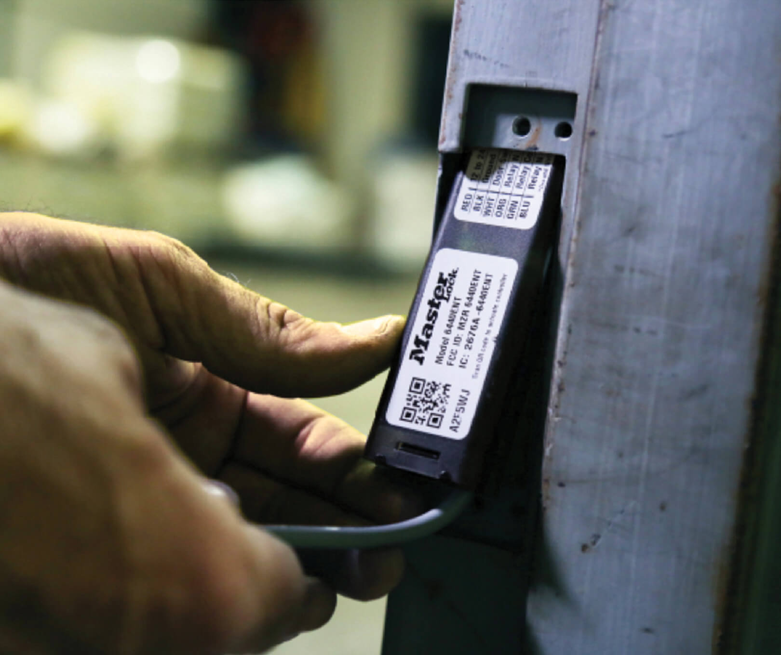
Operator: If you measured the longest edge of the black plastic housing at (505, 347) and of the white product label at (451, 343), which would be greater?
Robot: black plastic housing
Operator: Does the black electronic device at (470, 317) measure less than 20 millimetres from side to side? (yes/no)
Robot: no
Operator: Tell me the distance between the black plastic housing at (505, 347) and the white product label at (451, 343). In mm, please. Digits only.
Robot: 18
